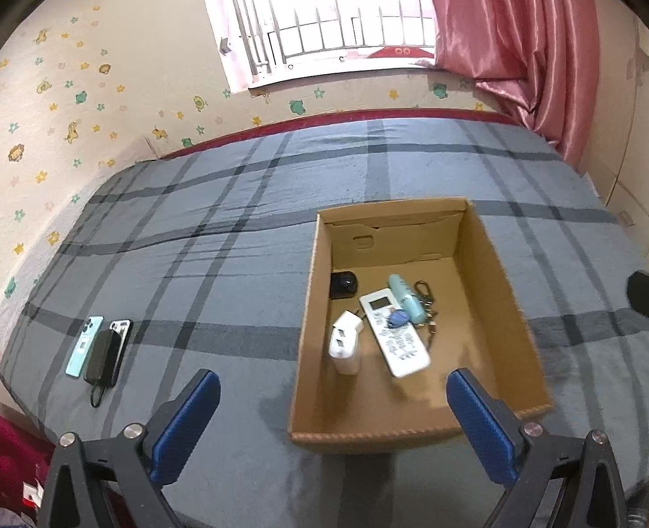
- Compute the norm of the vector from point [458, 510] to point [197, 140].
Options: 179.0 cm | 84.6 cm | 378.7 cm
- 179.0 cm
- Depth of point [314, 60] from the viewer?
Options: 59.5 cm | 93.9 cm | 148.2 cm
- 148.2 cm
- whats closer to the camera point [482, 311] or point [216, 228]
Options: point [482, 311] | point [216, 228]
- point [482, 311]
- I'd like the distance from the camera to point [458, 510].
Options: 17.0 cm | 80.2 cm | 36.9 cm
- 17.0 cm
